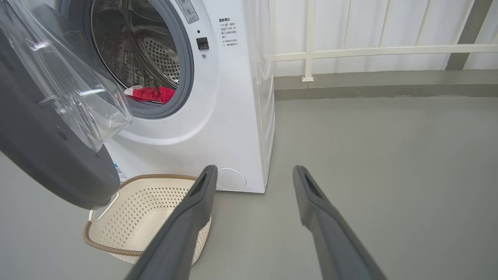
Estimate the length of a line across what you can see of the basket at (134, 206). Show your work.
Physical size: about 24.4 cm
Edge pixels: (103, 250), (159, 174)
Apparent size = sqrt((159 - 103)^2 + (250 - 174)^2) = 94 px
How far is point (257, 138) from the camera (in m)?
0.504
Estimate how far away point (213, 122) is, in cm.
49.4
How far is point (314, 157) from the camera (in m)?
0.791
